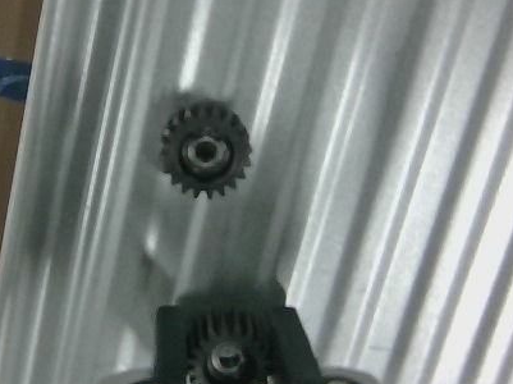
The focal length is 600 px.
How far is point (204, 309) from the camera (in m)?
0.154
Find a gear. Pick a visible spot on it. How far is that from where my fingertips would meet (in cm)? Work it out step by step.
Where the fingertips would meet: at (226, 344), depth ≈ 16.0 cm
Gear: at (204, 155), depth ≈ 13.9 cm
Ahead = object depth − fingertip depth = 13.9 − 16.0 = -2.1 cm
Right of the fingertips ≈ -0.7 cm
Down from the fingertips ≈ -5.2 cm
Distance = √(ahead² + right² + down²) = √((-2.1)² + (-0.7)² + (-5.2)²) = 5.7 cm
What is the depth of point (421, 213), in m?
0.151
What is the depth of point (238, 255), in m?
0.155
